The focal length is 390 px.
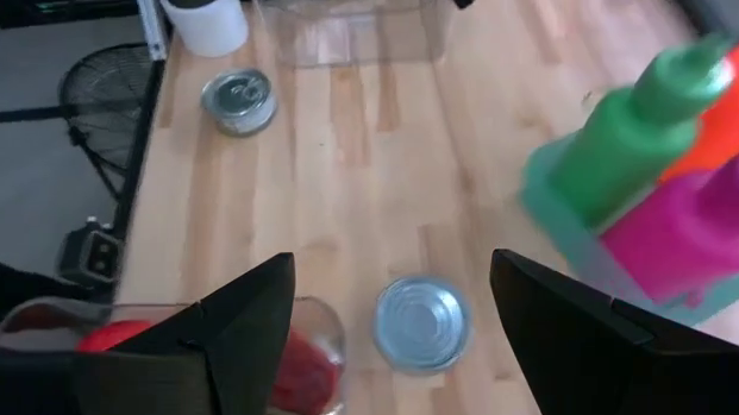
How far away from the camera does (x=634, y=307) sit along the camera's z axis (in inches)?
2.83

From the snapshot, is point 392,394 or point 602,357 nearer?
point 602,357

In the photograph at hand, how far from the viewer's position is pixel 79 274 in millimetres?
347

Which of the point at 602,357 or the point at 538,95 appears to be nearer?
the point at 602,357

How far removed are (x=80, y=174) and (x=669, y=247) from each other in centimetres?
171.5

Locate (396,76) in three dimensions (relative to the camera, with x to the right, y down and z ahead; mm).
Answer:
(35, -169, 502)

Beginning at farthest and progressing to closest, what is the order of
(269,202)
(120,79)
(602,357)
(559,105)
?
(120,79), (559,105), (269,202), (602,357)

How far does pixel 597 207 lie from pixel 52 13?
788 mm

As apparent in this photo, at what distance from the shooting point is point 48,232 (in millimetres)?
1299

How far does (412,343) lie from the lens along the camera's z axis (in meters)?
0.323

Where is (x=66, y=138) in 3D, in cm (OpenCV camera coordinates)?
(-118.7, -27.0, 148.4)

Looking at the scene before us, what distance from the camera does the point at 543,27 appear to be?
53.3cm

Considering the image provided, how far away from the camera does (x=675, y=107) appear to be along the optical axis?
0.256m

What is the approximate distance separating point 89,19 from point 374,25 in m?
0.470

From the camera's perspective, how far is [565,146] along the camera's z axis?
1.214 ft

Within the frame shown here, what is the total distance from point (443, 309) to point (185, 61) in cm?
47.6

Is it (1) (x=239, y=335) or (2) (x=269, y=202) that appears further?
(2) (x=269, y=202)

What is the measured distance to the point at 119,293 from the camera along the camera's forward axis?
1.267ft

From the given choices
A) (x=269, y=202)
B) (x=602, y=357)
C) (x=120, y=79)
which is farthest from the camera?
(x=120, y=79)

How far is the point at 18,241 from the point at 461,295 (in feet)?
5.172

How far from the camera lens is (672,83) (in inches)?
9.81

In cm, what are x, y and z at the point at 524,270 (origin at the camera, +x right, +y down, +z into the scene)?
(3.6, 1.5, 9.0)

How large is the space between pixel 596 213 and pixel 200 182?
41.3 cm
